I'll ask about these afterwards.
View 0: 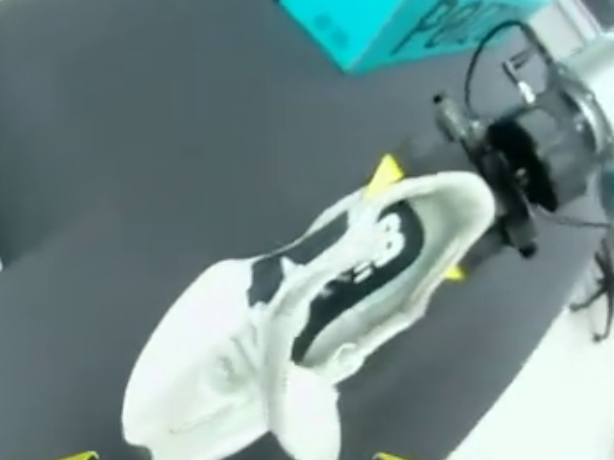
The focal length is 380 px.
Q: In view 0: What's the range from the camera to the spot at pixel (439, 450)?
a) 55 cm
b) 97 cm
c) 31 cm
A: c
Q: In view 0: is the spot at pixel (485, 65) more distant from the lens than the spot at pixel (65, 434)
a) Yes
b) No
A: a
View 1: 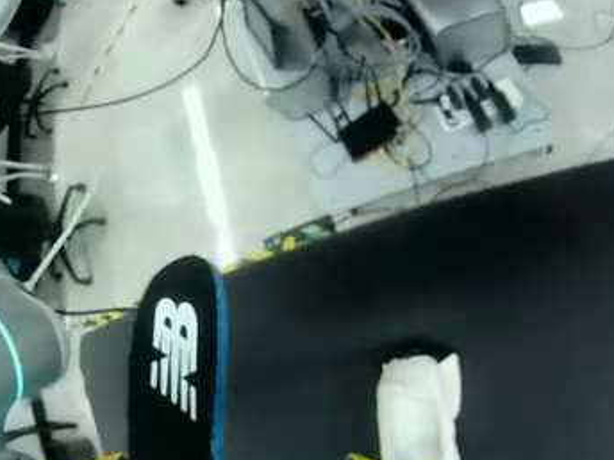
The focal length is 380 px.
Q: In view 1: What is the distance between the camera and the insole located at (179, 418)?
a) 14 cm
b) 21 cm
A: a
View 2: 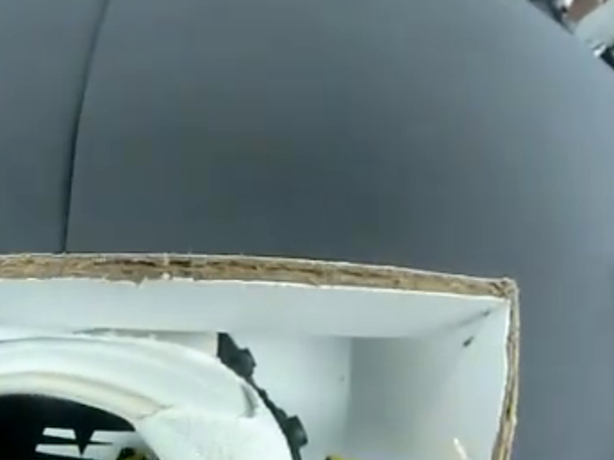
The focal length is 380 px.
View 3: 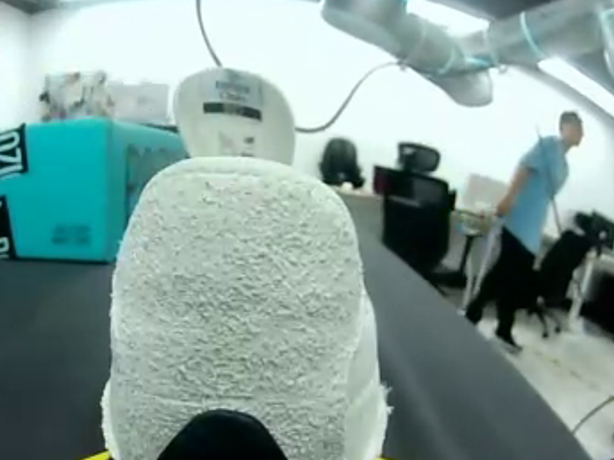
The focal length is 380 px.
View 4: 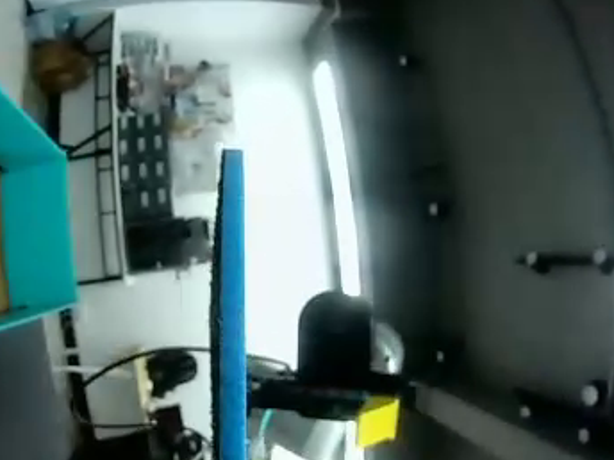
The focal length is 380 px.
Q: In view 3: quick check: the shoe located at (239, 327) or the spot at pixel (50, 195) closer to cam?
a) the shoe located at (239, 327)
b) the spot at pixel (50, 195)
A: a
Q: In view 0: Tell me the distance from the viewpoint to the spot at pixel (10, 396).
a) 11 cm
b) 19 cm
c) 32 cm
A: b
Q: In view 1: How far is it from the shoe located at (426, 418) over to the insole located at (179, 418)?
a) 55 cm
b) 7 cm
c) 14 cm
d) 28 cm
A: d
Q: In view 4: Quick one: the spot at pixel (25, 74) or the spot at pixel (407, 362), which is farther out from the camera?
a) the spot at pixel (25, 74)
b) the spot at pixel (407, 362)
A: b
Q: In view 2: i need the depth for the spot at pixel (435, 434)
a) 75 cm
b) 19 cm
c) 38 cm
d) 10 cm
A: d
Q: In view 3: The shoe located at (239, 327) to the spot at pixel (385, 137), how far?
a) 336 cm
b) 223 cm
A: a
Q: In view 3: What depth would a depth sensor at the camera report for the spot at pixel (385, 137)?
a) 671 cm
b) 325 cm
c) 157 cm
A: b
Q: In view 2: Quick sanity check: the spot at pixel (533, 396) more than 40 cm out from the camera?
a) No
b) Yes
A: a
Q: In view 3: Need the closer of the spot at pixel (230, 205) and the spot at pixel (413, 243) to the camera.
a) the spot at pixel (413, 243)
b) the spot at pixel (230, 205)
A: b
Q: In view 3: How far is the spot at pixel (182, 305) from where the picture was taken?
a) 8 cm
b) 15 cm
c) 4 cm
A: a
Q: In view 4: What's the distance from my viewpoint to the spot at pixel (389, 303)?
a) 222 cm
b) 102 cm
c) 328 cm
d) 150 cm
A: c
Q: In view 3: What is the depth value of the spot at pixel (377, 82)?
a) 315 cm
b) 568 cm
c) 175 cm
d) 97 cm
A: a
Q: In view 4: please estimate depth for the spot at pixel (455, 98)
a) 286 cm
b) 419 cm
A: a
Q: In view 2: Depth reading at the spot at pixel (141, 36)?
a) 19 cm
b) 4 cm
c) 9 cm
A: a
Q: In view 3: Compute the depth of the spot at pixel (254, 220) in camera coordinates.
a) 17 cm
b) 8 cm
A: b
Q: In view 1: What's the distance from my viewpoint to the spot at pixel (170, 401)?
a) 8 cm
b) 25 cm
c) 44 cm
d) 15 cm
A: d
